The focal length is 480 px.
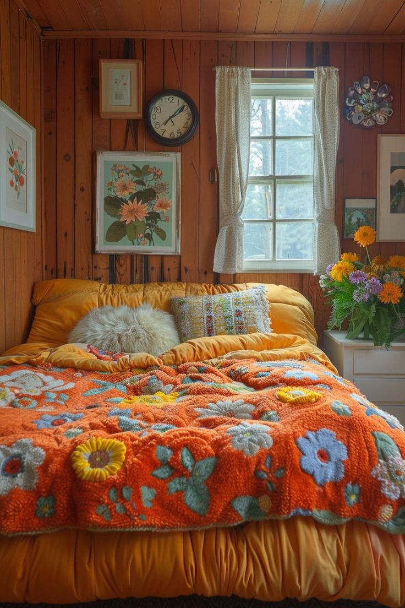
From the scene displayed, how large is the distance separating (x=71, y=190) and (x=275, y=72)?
150 cm

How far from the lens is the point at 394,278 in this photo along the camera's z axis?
8.45 ft

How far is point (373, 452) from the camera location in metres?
1.22

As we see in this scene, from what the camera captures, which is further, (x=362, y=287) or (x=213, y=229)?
(x=213, y=229)

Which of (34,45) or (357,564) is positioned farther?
(34,45)

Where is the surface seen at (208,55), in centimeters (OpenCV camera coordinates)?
(4, -157, 305)

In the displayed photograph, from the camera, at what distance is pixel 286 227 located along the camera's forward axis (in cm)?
316

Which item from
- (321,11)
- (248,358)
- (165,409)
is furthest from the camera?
(321,11)

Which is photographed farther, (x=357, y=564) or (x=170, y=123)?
(x=170, y=123)

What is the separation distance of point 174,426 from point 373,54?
9.28 feet

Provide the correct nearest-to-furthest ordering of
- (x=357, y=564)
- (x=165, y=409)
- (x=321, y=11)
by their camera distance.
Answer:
(x=357, y=564) → (x=165, y=409) → (x=321, y=11)

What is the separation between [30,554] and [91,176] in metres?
2.44

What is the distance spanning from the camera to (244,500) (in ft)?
3.75

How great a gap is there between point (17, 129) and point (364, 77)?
211cm

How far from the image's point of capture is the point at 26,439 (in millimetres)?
1206

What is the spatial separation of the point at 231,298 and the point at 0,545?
1810 millimetres

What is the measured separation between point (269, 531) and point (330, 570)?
0.53ft

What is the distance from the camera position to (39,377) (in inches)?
78.0

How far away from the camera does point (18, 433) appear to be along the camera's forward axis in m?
1.30

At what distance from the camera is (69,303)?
278 cm

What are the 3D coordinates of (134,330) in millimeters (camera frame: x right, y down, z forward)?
(-349, 137, 2475)

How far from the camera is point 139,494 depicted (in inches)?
44.3

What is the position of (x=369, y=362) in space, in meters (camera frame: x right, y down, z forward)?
(0.91, 0.32, 2.62)
